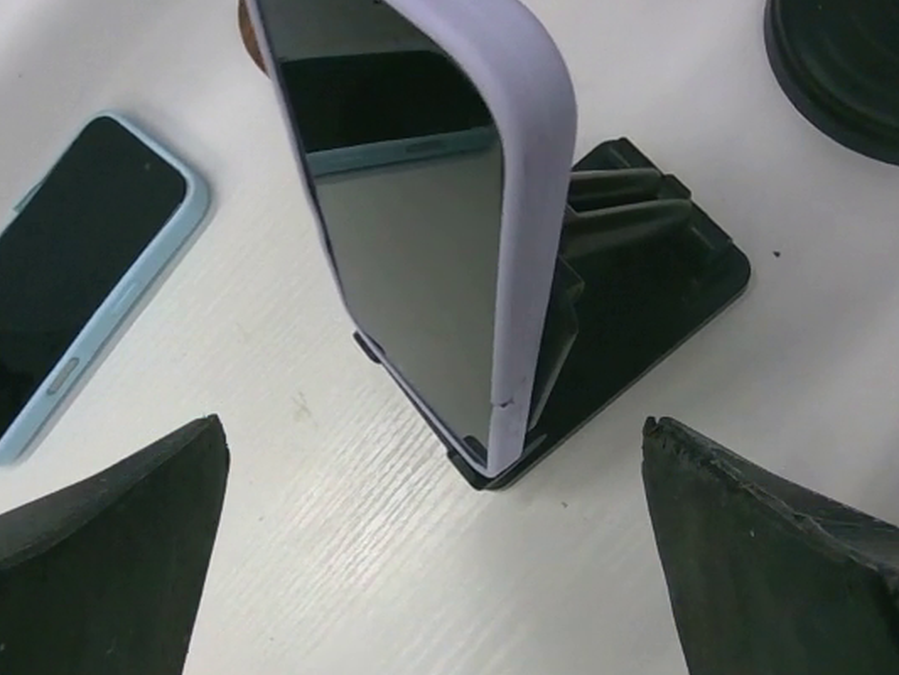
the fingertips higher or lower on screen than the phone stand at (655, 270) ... lower
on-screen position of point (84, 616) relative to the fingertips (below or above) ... below
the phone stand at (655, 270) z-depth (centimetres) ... 23.7
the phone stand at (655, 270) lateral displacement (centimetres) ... right 7.1
